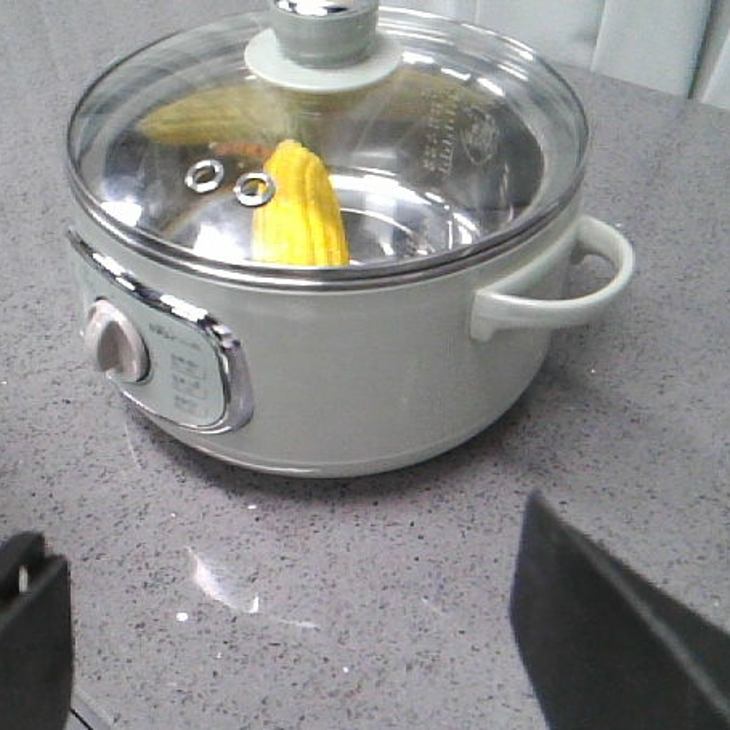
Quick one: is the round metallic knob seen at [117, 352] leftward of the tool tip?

Yes

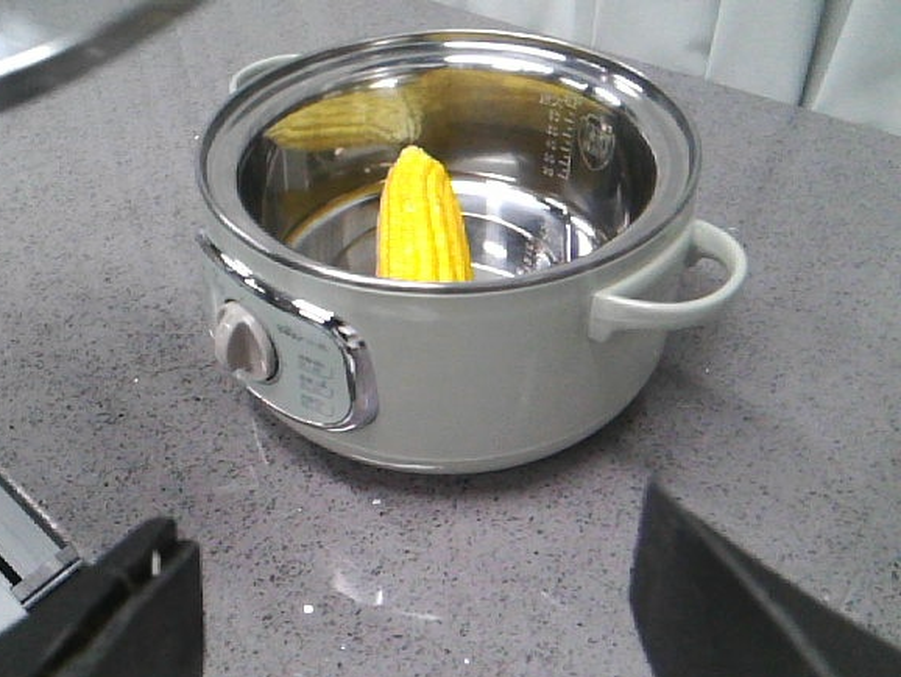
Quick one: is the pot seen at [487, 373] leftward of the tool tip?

No

